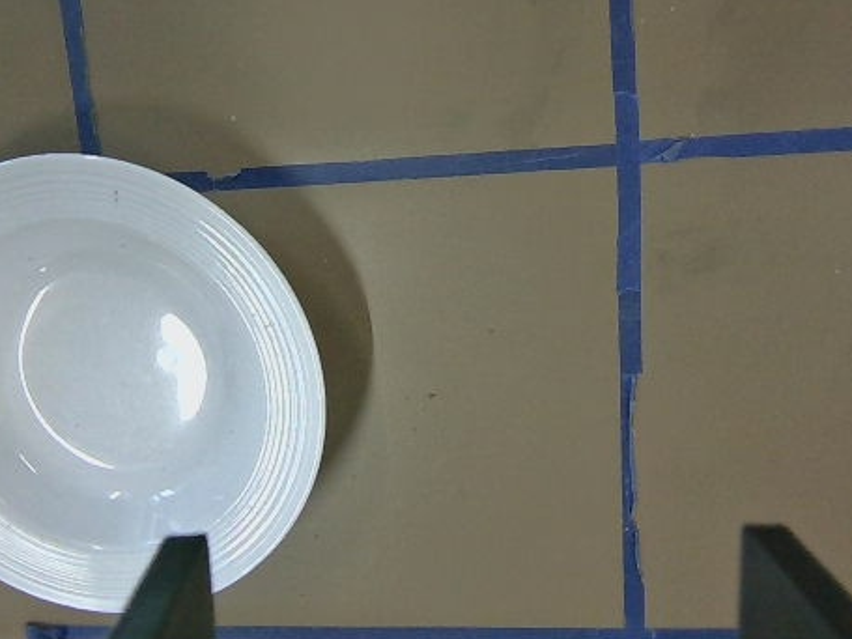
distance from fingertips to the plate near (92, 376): 31.3cm
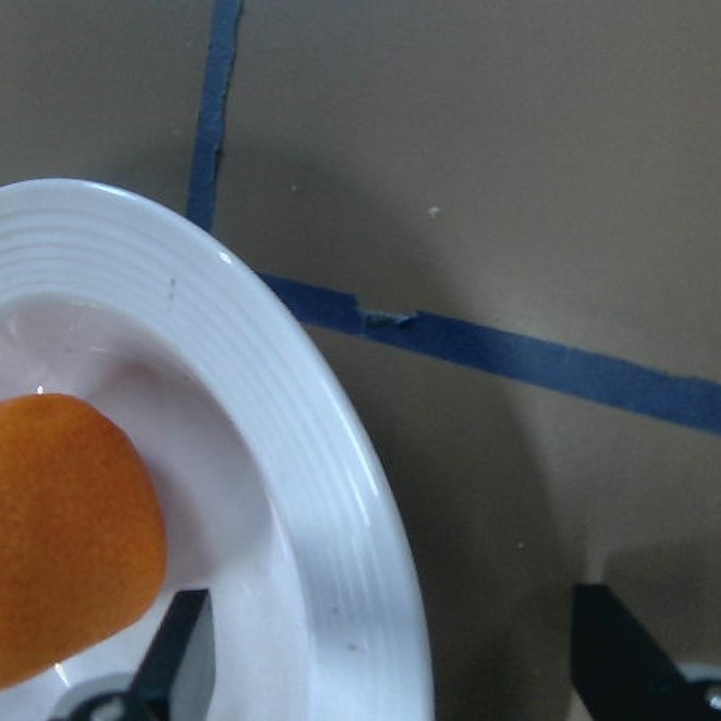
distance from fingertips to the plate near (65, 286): 11.4cm
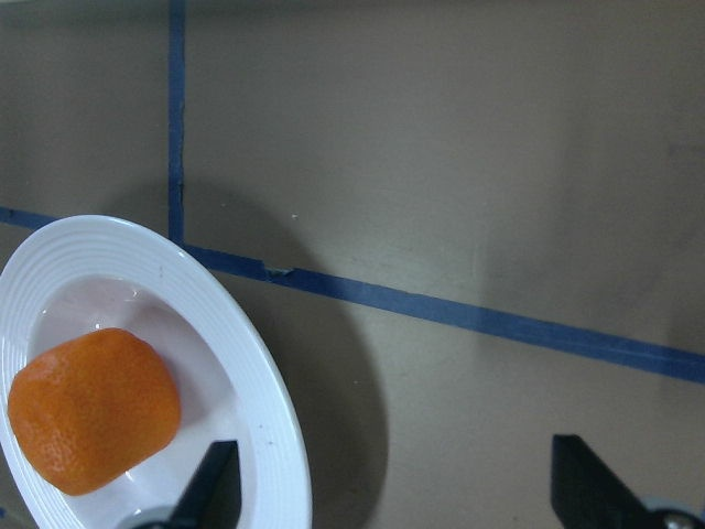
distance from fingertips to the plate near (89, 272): 17.4cm
